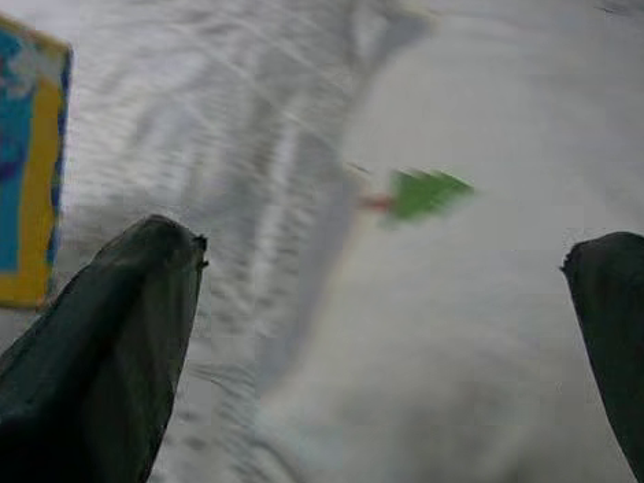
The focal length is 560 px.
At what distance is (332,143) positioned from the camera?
0.57 m

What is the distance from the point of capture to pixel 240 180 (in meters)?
0.50

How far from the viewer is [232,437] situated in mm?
316

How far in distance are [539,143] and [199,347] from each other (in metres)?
0.23

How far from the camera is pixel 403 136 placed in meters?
0.34

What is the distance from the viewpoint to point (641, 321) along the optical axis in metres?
0.08

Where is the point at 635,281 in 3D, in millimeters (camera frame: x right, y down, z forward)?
(46, 6, 80)

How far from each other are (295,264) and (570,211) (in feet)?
0.74

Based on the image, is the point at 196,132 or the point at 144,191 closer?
the point at 144,191

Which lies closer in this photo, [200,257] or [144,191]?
[200,257]

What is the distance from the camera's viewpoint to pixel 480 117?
316 mm

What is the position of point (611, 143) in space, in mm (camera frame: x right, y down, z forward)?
(147, -50, 277)

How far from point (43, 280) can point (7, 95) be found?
12.2 centimetres

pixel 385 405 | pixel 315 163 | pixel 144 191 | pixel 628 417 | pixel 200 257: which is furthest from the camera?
pixel 315 163

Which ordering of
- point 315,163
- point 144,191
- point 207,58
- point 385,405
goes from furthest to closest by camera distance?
point 207,58, point 315,163, point 144,191, point 385,405

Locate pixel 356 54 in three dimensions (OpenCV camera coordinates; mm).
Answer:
(47, -254, 751)

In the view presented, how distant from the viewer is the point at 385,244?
28.0 cm

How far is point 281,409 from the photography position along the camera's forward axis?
0.27 metres

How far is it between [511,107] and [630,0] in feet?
0.95

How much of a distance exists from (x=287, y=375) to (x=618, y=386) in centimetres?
21.1

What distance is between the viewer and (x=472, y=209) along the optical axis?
26.9 centimetres

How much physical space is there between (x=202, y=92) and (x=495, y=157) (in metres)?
0.41

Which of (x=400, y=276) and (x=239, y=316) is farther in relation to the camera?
(x=239, y=316)
